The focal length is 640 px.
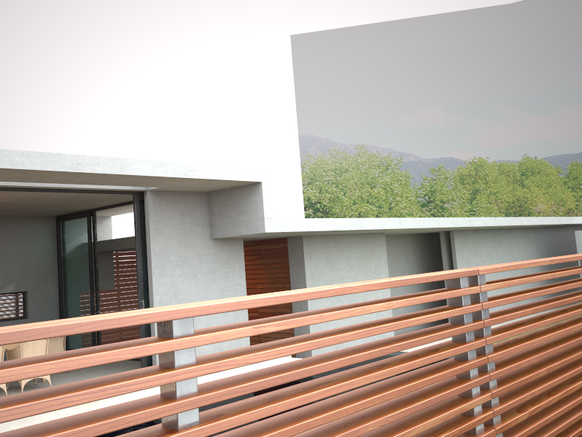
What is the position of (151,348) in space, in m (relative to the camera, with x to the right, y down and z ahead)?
(-0.38, 0.36, 1.77)

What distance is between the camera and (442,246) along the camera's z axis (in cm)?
2012

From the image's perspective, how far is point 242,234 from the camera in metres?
12.0

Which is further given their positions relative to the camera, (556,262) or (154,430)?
(556,262)

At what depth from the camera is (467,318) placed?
3.18 m

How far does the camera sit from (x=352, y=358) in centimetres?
243

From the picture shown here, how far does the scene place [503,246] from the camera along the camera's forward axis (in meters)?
22.4

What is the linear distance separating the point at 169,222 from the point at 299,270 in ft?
12.8

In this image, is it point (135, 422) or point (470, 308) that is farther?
point (470, 308)

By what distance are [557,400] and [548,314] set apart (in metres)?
0.55

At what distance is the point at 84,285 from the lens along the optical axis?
47.6 ft

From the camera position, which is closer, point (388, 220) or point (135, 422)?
point (135, 422)

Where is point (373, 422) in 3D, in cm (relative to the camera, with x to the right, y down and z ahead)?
(31, 77, 249)

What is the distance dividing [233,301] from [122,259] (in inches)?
619

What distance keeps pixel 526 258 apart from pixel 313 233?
12524 millimetres

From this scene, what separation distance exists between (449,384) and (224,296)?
991 centimetres

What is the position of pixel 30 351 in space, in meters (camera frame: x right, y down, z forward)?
(-4.25, 2.16, 10.48)

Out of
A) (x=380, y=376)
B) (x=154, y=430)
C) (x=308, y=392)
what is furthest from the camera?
(x=380, y=376)

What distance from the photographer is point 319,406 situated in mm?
2409

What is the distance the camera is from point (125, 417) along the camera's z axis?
1.69m

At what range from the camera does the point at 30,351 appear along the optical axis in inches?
413

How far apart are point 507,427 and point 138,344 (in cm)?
225

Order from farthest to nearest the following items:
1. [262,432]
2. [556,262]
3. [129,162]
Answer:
[129,162], [556,262], [262,432]
